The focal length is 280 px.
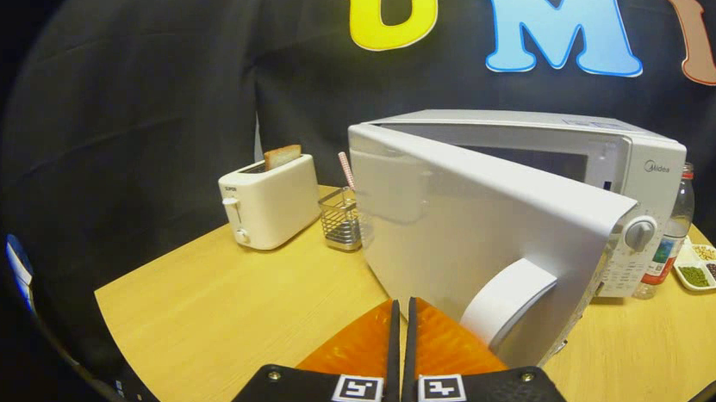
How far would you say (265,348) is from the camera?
29.1 cm

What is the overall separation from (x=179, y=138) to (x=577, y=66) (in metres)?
1.067

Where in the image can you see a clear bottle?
[674, 232]

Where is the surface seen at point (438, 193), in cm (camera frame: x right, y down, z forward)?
(5.2, -0.6, 17.5)

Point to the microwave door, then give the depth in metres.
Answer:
(471, 222), 0.148 metres

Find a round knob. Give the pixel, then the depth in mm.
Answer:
(639, 233), 175 mm

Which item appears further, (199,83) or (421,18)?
(199,83)

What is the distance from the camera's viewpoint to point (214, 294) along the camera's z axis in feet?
1.335

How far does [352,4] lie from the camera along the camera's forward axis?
0.618 meters

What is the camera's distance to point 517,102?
1.611ft

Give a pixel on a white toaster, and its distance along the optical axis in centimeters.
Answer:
(269, 202), 50.6 centimeters

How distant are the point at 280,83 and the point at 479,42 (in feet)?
2.094

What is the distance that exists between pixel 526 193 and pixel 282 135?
0.911 meters

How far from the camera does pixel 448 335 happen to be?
10.2 cm

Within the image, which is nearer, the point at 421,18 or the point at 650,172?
the point at 650,172

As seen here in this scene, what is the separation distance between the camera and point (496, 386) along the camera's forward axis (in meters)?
0.058

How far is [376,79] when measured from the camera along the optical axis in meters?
0.668

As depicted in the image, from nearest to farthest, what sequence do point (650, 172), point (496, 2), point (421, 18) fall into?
1. point (650, 172)
2. point (496, 2)
3. point (421, 18)

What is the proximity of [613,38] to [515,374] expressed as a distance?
0.671 m

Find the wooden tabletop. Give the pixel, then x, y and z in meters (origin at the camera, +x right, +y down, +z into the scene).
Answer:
[230,299], at (-0.209, 0.178, 0.391)

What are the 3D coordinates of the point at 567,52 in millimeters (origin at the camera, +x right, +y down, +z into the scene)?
(406, -351, 373)

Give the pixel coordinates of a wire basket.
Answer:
[343, 219]

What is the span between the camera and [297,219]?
586 mm
